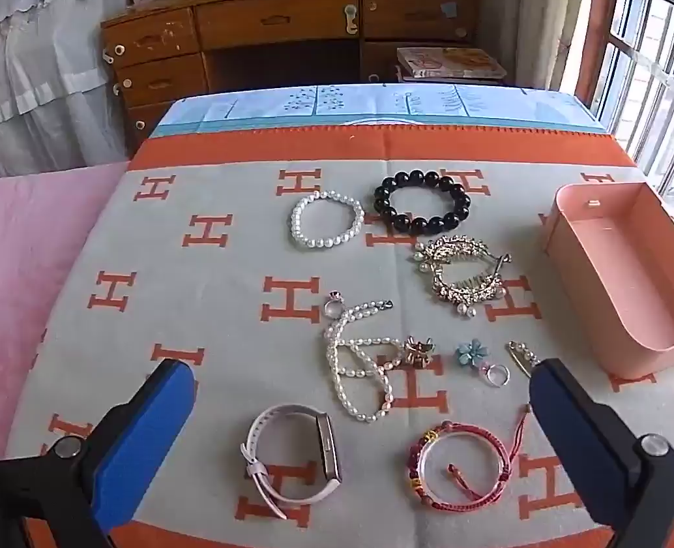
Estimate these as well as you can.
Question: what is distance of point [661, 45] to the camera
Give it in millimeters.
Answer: 548 millimeters

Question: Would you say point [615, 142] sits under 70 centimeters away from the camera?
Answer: Yes

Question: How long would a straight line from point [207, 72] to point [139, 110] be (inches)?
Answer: 11.5 inches

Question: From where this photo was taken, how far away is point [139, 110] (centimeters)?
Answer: 117.0 centimeters

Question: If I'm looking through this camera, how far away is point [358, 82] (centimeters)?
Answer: 113.8 centimeters

